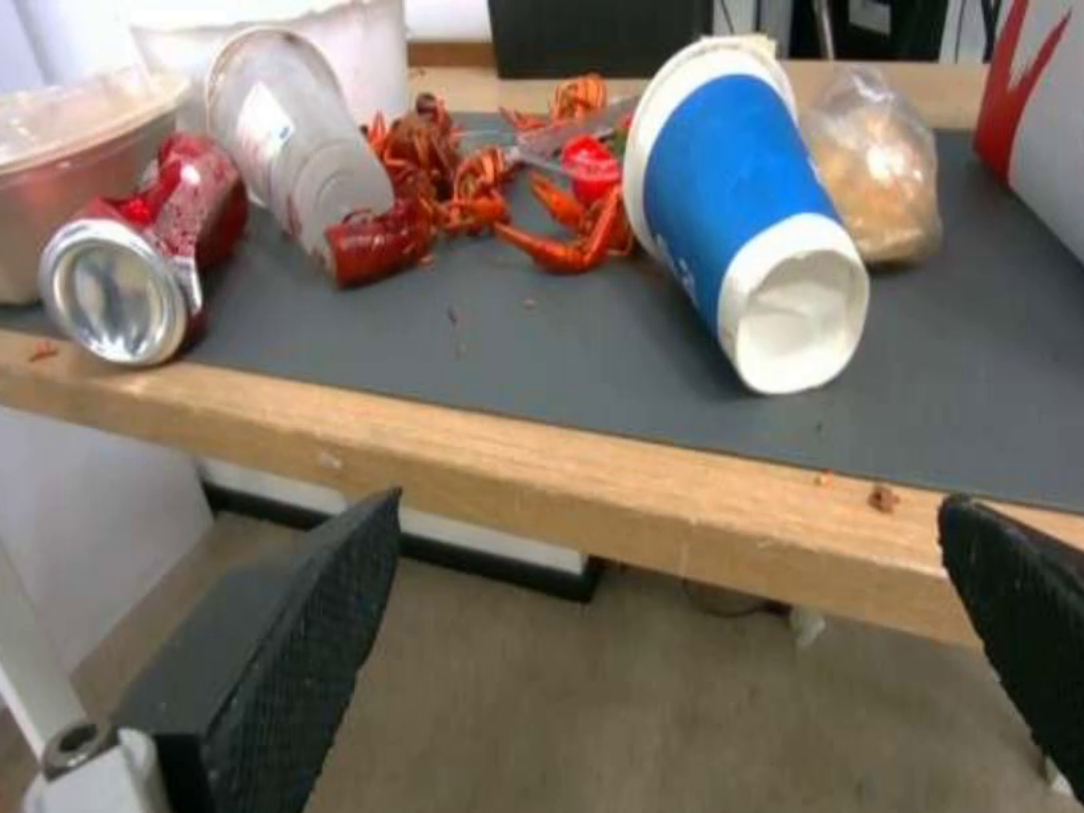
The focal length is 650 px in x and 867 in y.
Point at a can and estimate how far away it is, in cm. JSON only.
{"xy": [119, 270], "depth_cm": 29.1}
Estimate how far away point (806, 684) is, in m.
1.138
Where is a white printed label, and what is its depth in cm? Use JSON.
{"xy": [265, 128], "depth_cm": 36.7}
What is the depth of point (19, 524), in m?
1.153
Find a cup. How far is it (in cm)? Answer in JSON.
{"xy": [727, 204], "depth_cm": 25.7}
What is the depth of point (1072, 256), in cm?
34.5
